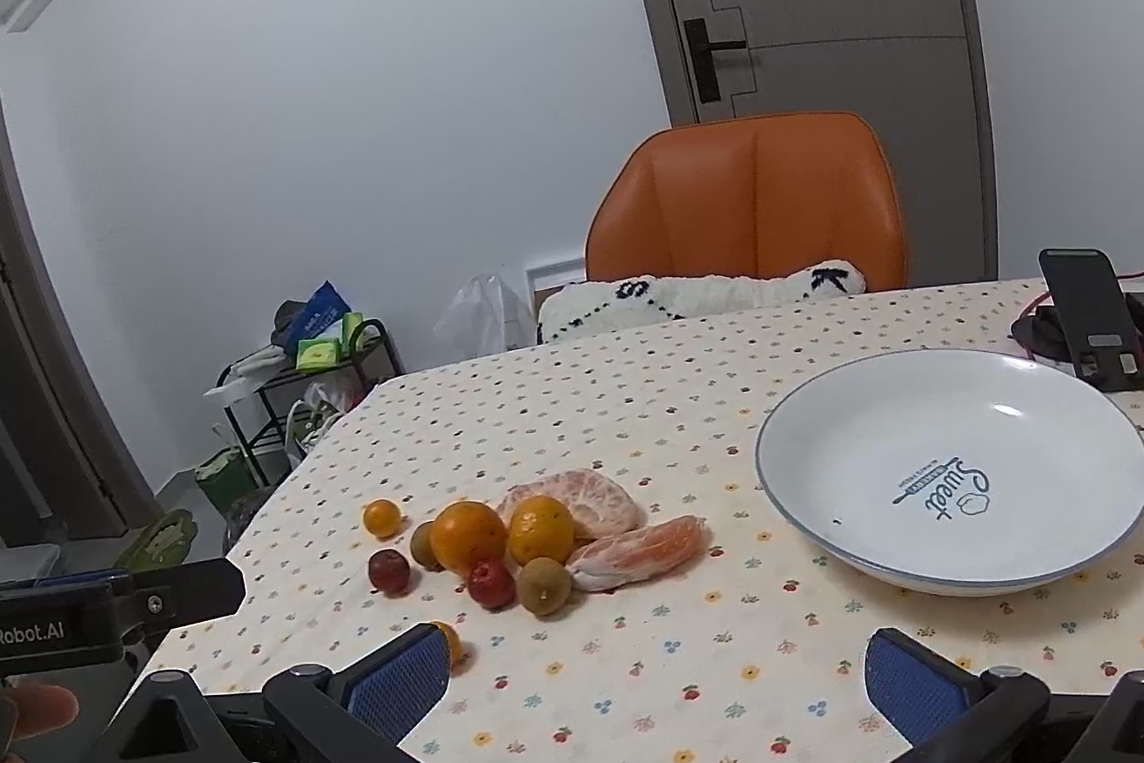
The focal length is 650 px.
Does the little tangerine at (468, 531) exceed the width that fits between gripper fingers opened to 0.03 meters? -> yes
Given the location of the little tangerine at (468, 531), what camera-frame translation (left/right, up/down, forward/back) would bring the white blue-rimmed ceramic plate at (957, 472) to it? A rough figure will do. -> left: 0.27 meters / down: 0.03 meters / forward: 0.00 meters
